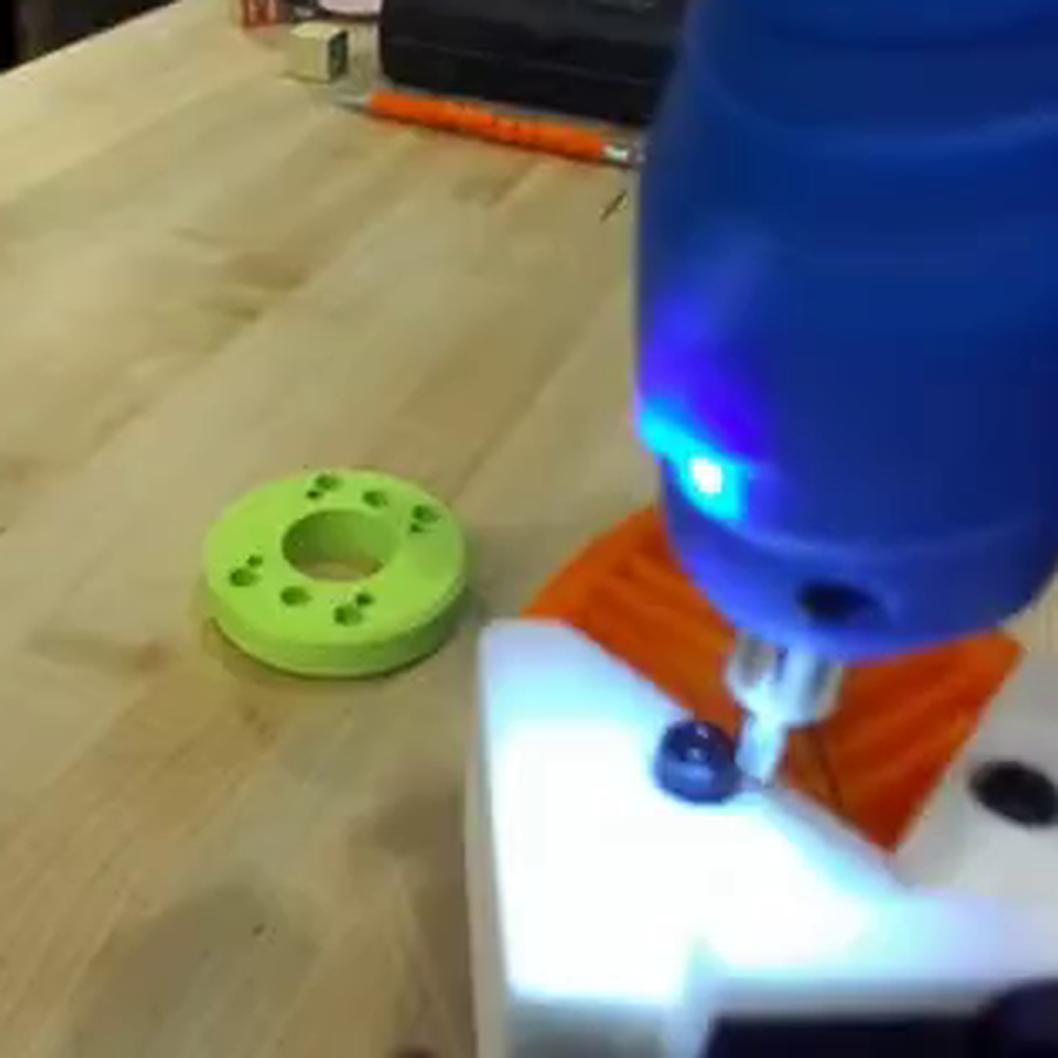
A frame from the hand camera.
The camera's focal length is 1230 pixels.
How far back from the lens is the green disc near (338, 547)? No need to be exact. The depth of the green disc near (338, 547) is 43 centimeters.
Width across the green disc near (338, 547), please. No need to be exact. Edge to edge, the green disc near (338, 547) spans 8 centimeters.
